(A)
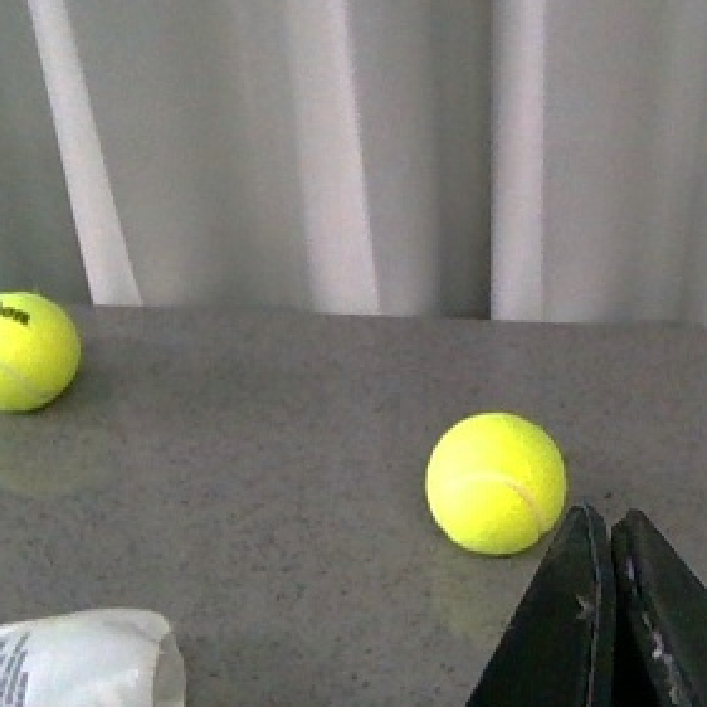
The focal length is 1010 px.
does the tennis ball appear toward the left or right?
right
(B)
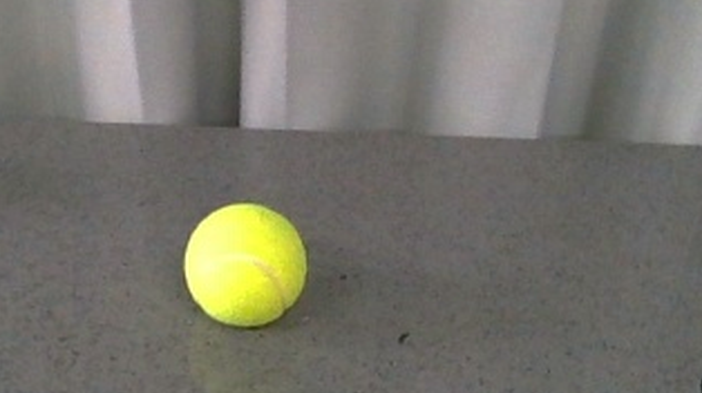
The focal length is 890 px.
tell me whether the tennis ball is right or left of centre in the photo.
left
